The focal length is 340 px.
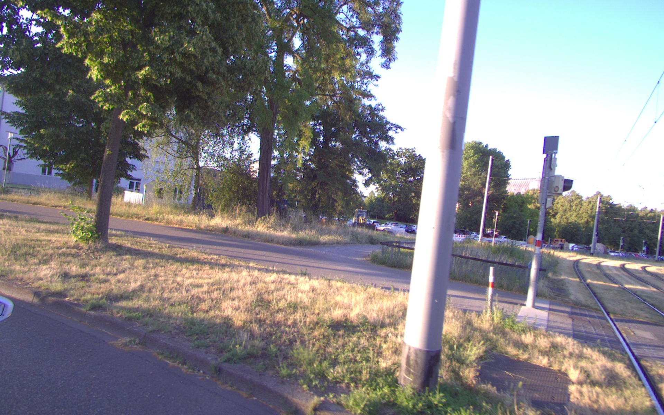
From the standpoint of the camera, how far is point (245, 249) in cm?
1126

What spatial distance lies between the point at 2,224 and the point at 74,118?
28.5 feet

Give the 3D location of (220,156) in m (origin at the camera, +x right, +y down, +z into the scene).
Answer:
(-8.23, -4.26, 24.92)

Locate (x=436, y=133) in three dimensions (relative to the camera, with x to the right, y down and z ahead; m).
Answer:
(0.90, -0.69, 2.96)

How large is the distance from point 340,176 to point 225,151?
8240 millimetres

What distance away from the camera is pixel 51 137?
52.3 feet

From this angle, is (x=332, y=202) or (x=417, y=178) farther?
(x=417, y=178)

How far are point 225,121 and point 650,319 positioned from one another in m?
11.3

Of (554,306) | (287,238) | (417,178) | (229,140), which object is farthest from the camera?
(417,178)

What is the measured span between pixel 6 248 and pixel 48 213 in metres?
10.1

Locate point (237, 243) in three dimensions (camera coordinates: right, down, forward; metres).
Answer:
(-3.44, 0.93, 12.28)

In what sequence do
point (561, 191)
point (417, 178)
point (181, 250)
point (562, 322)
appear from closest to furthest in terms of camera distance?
1. point (562, 322)
2. point (561, 191)
3. point (181, 250)
4. point (417, 178)

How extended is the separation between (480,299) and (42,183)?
55345 mm

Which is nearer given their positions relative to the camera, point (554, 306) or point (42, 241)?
point (42, 241)

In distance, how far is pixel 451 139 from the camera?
288cm

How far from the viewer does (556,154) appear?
25.6ft

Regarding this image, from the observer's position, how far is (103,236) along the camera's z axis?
759 cm

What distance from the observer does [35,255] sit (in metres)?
6.42

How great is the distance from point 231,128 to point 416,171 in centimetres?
6653

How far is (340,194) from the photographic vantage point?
77.1 feet

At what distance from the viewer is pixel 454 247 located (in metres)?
2.97

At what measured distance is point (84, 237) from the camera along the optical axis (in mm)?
7323

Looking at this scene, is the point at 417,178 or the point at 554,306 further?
the point at 417,178
